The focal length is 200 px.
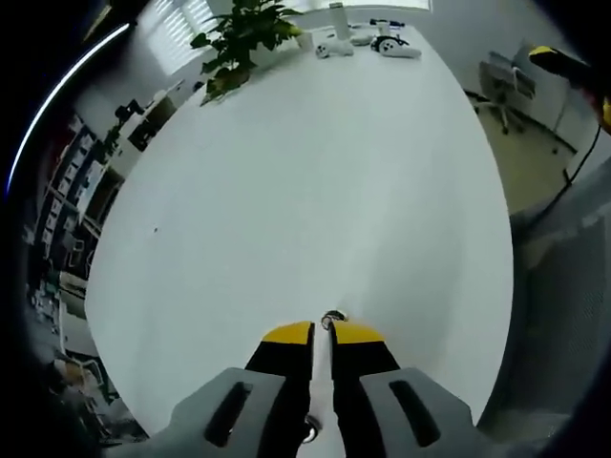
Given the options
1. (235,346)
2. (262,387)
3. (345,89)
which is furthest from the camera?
(345,89)

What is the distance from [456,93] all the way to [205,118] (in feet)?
2.30

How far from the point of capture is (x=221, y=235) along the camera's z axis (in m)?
0.27

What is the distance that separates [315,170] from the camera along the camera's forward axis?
274 mm

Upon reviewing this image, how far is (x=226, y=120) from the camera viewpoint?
0.43m

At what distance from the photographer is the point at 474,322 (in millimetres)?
148

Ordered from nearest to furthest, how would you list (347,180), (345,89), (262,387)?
1. (262,387)
2. (347,180)
3. (345,89)

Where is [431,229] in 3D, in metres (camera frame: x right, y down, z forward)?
(0.127, -0.004, 0.201)

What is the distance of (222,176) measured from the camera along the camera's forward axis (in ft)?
1.06

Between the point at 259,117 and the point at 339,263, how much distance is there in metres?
0.37

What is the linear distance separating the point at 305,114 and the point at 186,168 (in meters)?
0.30

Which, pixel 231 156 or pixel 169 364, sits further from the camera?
pixel 231 156

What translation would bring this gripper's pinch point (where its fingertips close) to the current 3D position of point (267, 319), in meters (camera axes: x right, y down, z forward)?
(-0.053, 0.045, 0.080)

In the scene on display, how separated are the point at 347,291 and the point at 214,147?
407 mm

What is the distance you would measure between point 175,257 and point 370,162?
0.34m

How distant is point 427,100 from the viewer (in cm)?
29.5

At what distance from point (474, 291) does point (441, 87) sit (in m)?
0.45

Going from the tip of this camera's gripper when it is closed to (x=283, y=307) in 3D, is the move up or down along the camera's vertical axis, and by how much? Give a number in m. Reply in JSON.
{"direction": "down", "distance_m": 0.031}

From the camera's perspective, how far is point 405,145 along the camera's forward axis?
257mm

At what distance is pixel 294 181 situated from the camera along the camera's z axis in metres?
0.27

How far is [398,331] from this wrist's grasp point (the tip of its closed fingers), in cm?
10.3

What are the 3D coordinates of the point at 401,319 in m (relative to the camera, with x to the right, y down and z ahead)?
(0.081, 0.085, 0.173)

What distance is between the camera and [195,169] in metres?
0.36

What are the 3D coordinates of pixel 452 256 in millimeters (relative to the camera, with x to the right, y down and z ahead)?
(145, 25, 183)

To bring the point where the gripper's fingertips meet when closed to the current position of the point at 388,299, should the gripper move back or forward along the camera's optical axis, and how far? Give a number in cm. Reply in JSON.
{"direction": "forward", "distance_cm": 6.0}

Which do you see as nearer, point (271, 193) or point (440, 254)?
point (440, 254)

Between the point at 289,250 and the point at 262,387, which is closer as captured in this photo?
the point at 262,387
